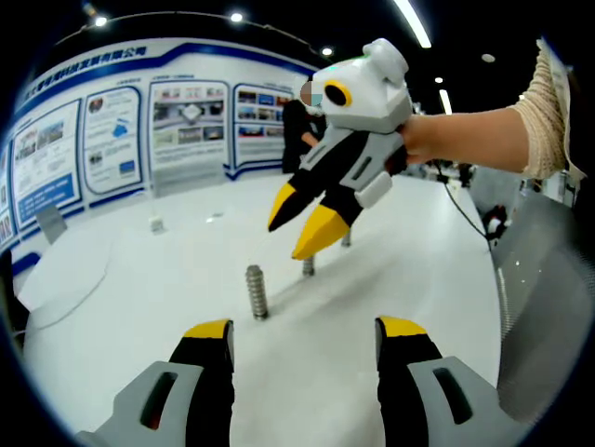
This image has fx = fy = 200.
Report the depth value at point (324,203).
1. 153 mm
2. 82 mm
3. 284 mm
1
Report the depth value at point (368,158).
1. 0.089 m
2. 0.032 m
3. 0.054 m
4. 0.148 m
4
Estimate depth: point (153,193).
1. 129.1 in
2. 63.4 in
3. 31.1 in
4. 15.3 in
3
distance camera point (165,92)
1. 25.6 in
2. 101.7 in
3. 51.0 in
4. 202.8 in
3
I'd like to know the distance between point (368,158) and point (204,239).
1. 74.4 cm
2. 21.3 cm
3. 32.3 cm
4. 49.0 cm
3
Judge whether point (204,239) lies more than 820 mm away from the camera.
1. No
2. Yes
1
